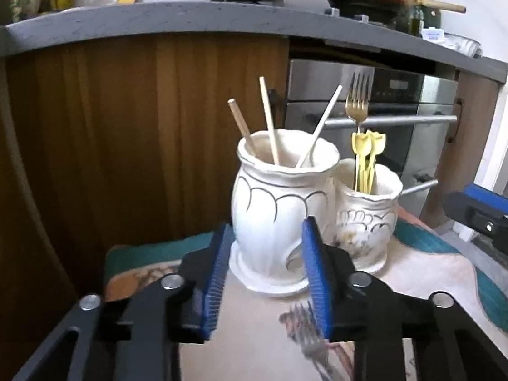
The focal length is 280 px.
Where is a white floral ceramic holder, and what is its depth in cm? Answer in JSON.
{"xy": [273, 198], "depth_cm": 21.0}
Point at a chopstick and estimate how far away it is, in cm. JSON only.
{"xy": [313, 139], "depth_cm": 24.9}
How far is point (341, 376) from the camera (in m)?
0.18
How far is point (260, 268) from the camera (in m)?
0.25
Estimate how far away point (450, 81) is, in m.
0.67
